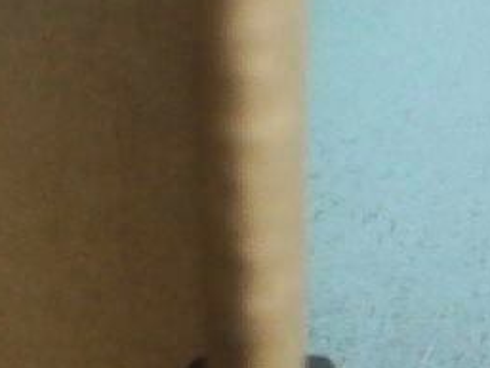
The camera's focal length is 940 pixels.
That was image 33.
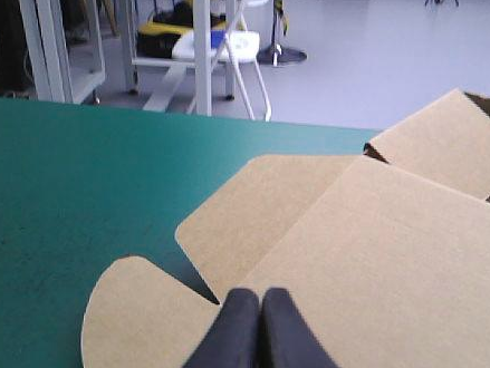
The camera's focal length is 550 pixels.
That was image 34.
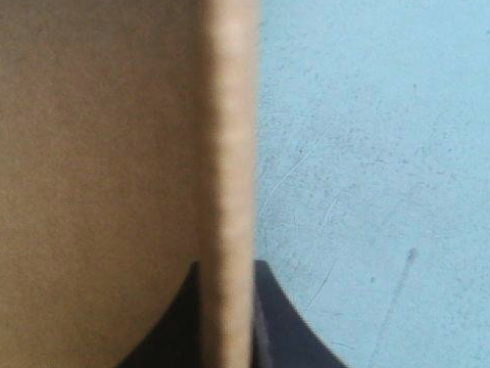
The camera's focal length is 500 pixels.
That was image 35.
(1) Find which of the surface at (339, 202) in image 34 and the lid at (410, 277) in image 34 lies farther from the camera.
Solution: the surface at (339, 202) in image 34
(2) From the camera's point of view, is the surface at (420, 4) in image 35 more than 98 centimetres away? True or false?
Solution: false
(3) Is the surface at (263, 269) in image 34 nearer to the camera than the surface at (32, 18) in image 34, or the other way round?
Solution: the surface at (263, 269) in image 34
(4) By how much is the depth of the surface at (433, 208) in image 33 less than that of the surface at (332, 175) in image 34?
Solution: 8.1 centimetres
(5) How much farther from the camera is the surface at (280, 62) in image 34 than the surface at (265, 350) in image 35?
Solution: 345.5 centimetres
